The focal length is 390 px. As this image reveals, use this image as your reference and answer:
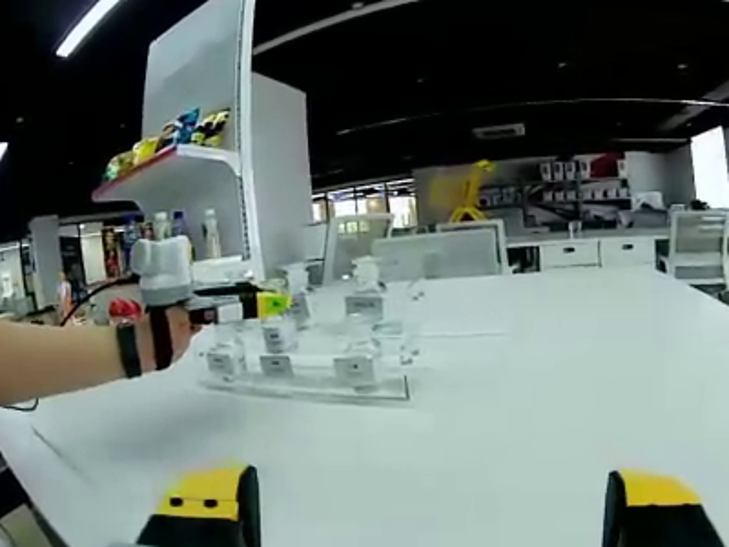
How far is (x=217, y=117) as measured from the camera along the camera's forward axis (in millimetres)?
1291

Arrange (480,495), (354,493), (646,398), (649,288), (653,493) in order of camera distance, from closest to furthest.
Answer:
(653,493)
(480,495)
(354,493)
(646,398)
(649,288)

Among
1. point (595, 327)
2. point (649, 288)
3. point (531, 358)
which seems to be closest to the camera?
point (531, 358)

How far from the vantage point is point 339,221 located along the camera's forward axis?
1705 millimetres

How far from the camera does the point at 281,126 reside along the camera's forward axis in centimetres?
361.2

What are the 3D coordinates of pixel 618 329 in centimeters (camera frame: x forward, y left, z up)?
(51.3, -40.3, -8.8)

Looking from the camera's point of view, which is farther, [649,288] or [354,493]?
[649,288]

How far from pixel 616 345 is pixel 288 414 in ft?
1.475

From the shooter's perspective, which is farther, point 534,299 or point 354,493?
point 534,299

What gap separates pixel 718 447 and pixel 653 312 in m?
0.445

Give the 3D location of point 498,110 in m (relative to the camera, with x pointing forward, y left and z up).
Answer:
(4.871, -1.812, 2.347)

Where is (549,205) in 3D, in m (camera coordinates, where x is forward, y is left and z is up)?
(5.433, -2.841, 1.102)

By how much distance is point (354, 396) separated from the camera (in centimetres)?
44.6

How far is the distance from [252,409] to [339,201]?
564.3 cm

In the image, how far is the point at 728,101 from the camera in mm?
3103

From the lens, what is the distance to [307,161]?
397.2 cm

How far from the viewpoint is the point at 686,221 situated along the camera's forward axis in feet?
5.832

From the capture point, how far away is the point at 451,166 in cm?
567.7

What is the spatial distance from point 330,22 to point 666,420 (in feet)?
11.002

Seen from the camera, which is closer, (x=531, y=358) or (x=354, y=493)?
(x=354, y=493)

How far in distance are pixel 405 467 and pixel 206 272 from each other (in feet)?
3.439

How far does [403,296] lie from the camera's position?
471 millimetres

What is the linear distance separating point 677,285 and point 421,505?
858 mm
